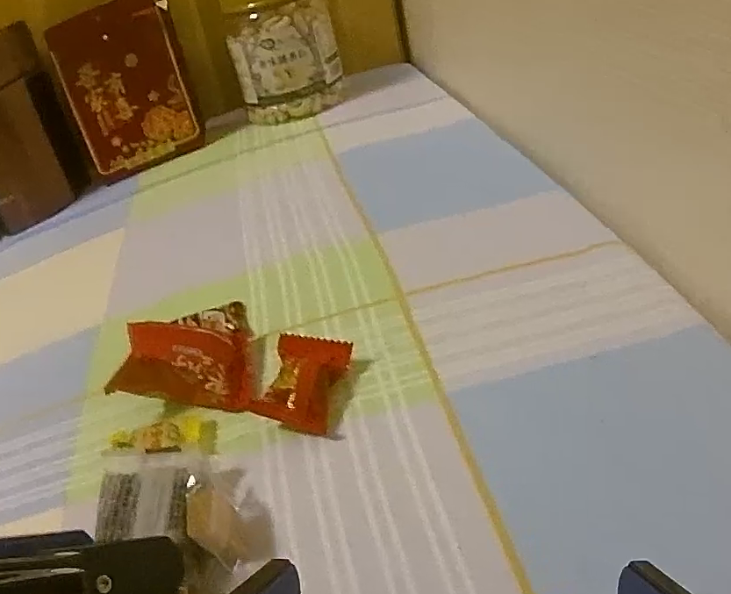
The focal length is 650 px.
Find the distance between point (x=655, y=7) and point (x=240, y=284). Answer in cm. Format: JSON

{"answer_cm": 26.4}

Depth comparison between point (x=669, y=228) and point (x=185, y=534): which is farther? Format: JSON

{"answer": "point (x=669, y=228)"}

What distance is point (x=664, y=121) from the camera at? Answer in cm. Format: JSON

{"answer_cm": 26.2}

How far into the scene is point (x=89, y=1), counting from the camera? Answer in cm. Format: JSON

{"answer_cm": 59.5}

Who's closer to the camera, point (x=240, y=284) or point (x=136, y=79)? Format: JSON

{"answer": "point (x=240, y=284)"}

